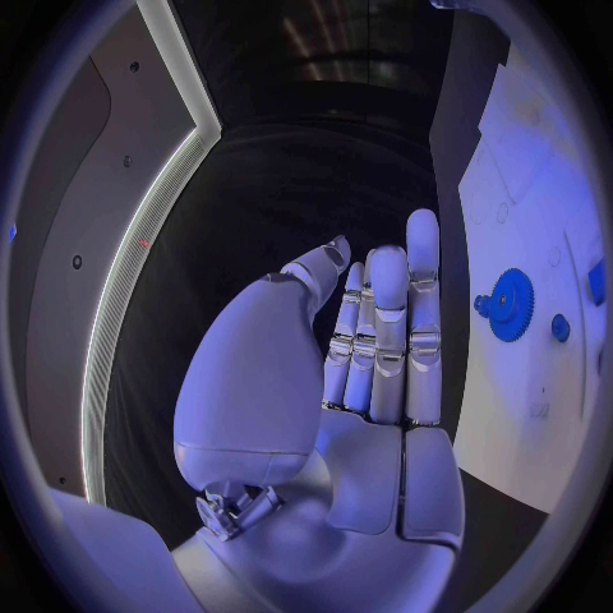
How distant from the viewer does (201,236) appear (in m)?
0.793

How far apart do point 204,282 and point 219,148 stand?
0.945m

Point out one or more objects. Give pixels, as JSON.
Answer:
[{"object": "board", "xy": [537, 192]}, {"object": "gear", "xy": [510, 305]}]

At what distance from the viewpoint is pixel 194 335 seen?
26.28 inches

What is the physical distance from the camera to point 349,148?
0.758 m

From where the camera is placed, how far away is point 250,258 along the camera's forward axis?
0.697 metres

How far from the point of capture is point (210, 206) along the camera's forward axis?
84.0cm

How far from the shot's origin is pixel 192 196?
915mm

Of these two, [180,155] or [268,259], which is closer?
[268,259]

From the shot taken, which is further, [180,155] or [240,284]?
[180,155]

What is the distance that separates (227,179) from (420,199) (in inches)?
40.74

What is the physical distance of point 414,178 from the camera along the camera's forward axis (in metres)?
0.660

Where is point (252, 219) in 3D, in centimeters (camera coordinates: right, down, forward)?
(-26.4, -33.3, 74.9)

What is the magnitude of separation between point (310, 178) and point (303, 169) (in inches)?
2.96

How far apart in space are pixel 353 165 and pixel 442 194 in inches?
21.51

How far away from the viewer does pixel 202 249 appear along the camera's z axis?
0.768 meters

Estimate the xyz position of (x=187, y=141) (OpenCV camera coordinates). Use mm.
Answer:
(-939, -1033, 908)
